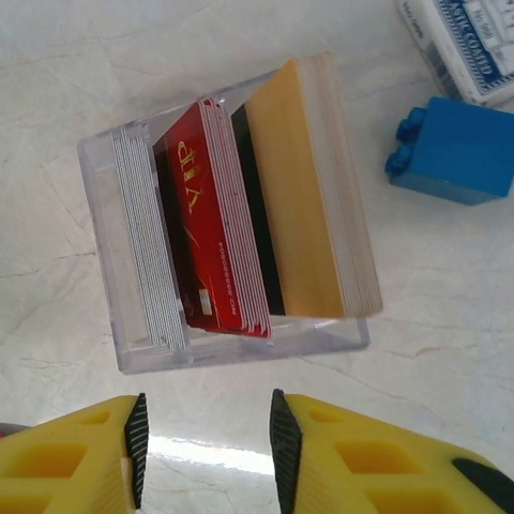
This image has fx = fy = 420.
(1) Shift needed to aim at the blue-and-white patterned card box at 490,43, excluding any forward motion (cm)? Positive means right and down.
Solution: (+11.8, -7.6)
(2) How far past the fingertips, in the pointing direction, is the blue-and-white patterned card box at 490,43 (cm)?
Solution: 12.8
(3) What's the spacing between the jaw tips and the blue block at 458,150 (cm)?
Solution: 14.6
